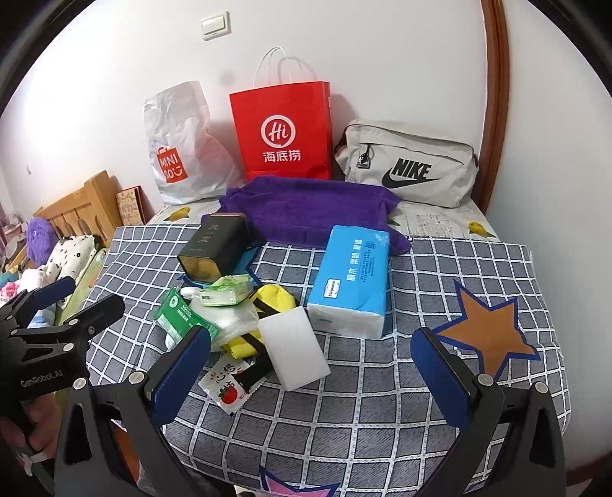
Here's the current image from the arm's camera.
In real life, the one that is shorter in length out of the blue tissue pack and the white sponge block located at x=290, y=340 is the white sponge block.
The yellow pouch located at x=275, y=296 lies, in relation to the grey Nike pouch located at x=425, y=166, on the left side of it in the image.
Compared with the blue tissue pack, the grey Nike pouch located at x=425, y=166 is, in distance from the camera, farther.
